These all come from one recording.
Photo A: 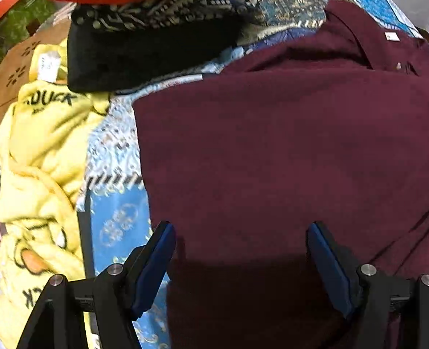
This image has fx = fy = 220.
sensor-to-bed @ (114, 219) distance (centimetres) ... 18.0
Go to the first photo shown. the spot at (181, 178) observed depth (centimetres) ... 16.0
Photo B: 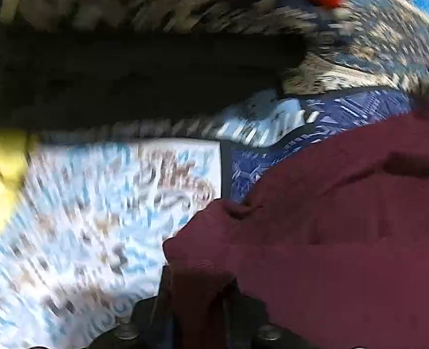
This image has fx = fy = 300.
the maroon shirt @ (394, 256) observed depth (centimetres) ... 11.5
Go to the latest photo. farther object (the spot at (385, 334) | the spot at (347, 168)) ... spot at (347, 168)
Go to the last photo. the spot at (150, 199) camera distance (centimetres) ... 15.6
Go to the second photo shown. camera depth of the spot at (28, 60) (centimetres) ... 12.8
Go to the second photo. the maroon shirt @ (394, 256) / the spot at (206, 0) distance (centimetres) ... 14.8
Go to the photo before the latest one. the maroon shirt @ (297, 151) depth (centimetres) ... 14.5
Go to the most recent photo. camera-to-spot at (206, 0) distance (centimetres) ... 13.0
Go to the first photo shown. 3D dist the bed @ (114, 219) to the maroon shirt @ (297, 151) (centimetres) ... 15.9
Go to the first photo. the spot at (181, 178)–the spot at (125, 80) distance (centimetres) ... 18.4
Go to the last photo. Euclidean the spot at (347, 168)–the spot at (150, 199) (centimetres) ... 10.5
